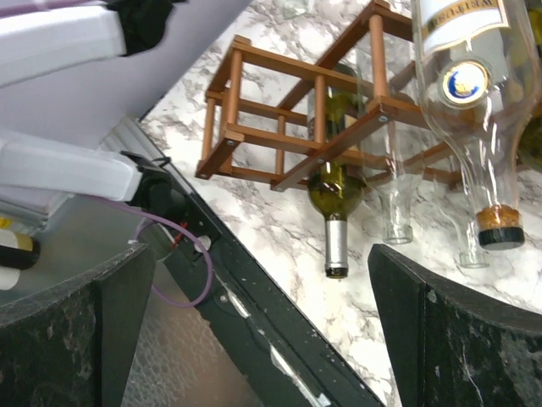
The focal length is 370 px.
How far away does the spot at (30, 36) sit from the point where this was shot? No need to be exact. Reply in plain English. Estimated at 36 centimeters.
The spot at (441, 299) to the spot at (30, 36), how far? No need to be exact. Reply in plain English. Estimated: 42 centimeters.
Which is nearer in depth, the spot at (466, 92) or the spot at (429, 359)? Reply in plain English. Going with the spot at (429, 359).
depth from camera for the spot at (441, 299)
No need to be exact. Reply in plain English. Estimated at 9 centimeters.
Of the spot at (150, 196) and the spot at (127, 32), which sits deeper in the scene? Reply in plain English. The spot at (150, 196) is deeper.
